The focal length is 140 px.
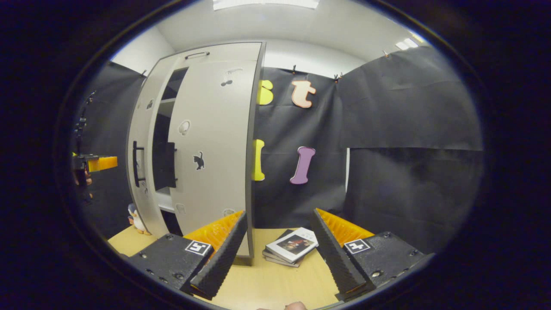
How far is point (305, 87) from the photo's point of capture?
3.142ft

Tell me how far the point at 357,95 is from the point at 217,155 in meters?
0.949

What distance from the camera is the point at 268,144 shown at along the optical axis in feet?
3.023

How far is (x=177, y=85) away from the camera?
46.3cm

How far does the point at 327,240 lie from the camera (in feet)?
0.284

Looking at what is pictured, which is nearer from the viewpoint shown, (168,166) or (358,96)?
(168,166)

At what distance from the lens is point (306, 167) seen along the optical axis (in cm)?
95.8

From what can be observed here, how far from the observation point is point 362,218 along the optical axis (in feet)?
2.138

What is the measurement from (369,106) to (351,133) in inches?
10.16

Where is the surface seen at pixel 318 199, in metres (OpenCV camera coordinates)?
(0.321, 0.353, 0.965)

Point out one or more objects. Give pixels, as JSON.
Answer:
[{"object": "wooden table", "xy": [275, 280]}, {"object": "penguin toy", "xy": [137, 217]}]

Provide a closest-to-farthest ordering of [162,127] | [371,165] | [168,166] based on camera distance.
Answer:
[168,166]
[162,127]
[371,165]

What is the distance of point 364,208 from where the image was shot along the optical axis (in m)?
0.659

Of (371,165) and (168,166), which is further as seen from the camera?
(371,165)

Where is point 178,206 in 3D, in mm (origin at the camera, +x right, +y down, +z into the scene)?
(-334, 187, 357)

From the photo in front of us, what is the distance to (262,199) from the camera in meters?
0.930

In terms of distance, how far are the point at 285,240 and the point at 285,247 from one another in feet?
0.181

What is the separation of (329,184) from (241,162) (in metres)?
0.800
